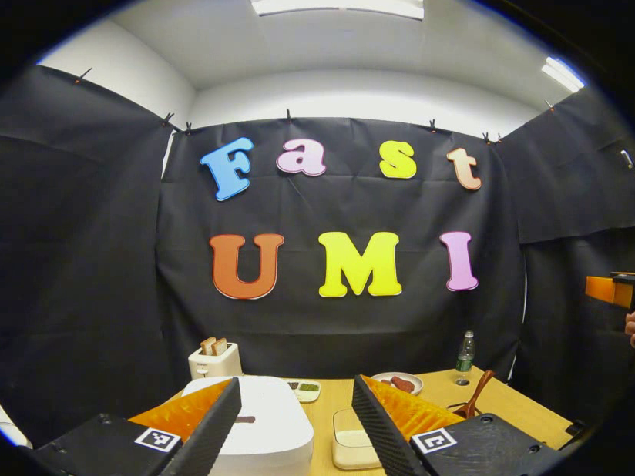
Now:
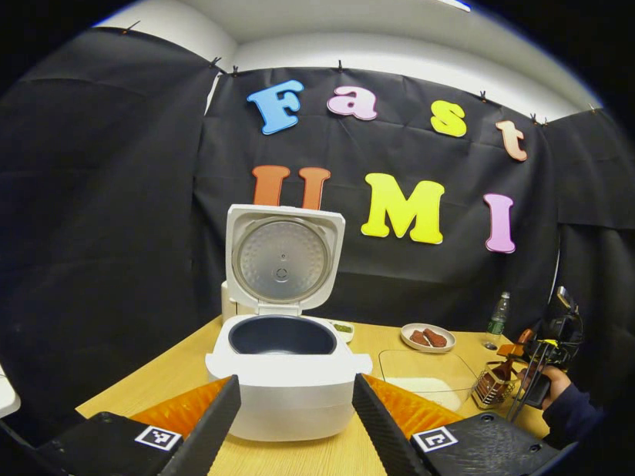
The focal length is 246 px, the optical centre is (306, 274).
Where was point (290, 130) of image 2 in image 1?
[243, 195]
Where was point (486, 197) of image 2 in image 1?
[442, 237]
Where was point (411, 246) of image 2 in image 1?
[370, 301]
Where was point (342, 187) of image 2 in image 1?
[297, 251]
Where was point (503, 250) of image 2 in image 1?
[465, 288]
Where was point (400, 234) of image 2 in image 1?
[358, 291]
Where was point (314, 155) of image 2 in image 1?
[267, 220]
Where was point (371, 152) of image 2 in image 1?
[323, 209]
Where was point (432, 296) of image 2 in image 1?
[397, 345]
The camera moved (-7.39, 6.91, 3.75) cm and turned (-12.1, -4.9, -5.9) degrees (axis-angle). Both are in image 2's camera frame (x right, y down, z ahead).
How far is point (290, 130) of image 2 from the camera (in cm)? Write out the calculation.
Match in image 1: (243, 195)
Lens distortion: too large to triangulate
Estimated depth: about 82.7 cm
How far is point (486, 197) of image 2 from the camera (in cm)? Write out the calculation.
Match in image 1: (442, 237)
Lens distortion: too large to triangulate
Estimated depth: about 76.7 cm
